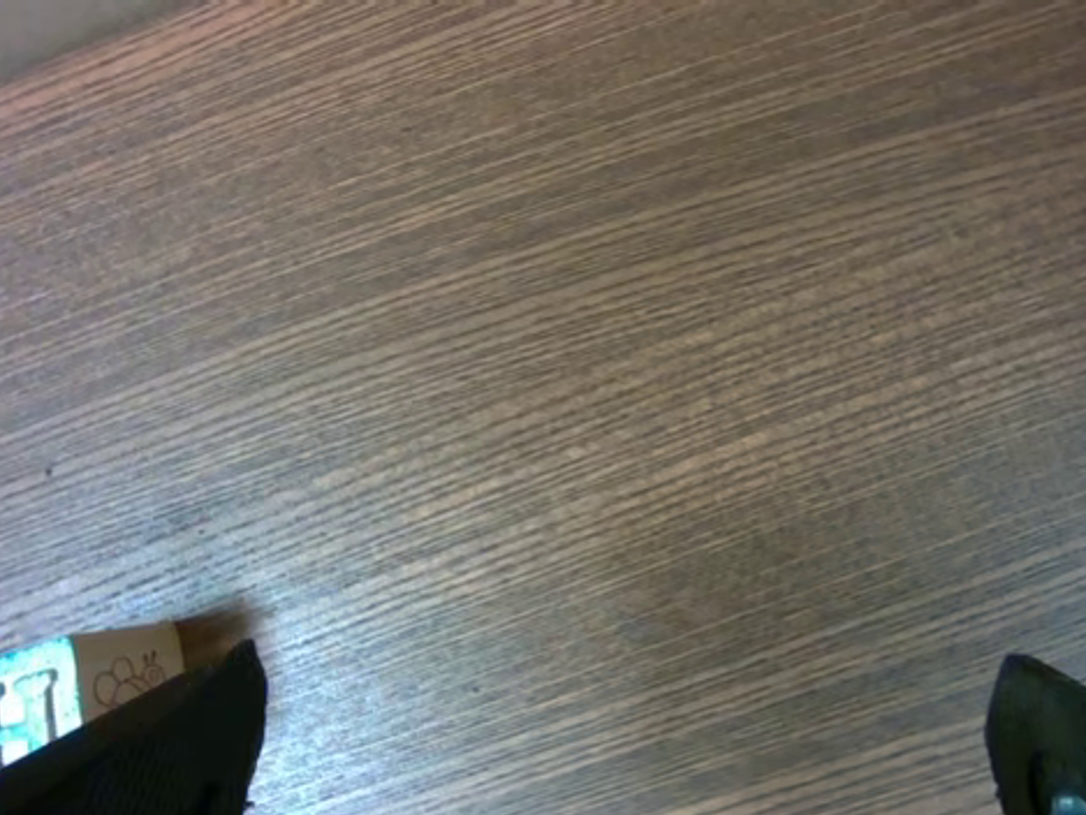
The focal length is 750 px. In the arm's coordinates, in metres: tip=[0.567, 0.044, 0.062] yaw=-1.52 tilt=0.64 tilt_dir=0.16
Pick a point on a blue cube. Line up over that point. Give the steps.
Blue cube: pixel (33, 698)
Spot straight below the gripper: (655, 638)
Error right in the picture: about -0.120 m
Error up in the picture: about -0.010 m
Picture right, in the arm's axes = (cos(yaw), sin(yaw)) = (cos(-1.52), sin(-1.52)) = (0.051, -0.999)
Picture up, in the arm's axes = (-sin(yaw), cos(yaw)) = (0.999, 0.051)
Move = error right * picture right + error up * picture up = -0.120 * (0.051, -0.999) + (-0.010) * (0.999, 0.051) = (-0.016, 0.119) m
New position = tip + move = (0.567, 0.044) + (-0.016, 0.119) = (0.551, 0.163) m
Length of the move = sqrt((-0.016)^2 + 0.119^2) = 0.120 m
Lined up already (within 0.02 m)? 0.120 >= 0.02, so no
